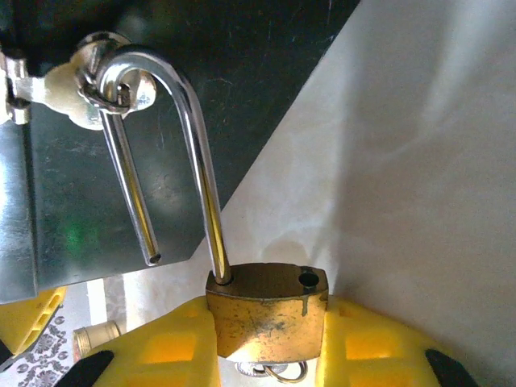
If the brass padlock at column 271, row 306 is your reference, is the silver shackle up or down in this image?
Up.
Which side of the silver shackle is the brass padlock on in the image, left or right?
Right.
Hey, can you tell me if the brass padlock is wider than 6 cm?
No.
